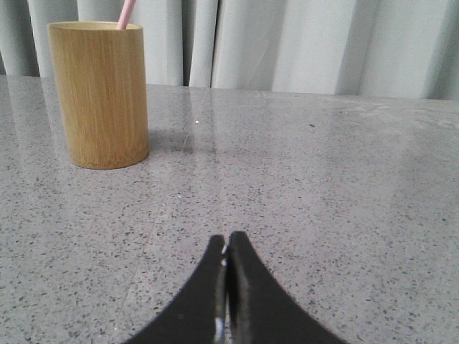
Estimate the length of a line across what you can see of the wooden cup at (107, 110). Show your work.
Physical span ≈ 14.7 cm
Edges: (93, 21), (117, 168)
Span in pixels = √((117 - 93)² + (168 - 21)²) = 149 px
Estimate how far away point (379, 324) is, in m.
0.195
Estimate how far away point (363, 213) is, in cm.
29.4
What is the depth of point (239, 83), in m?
0.681
